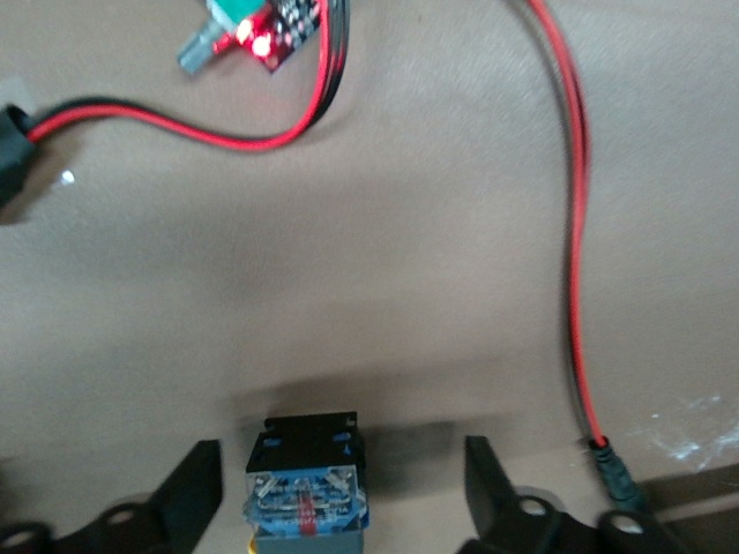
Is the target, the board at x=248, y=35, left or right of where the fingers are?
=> Left
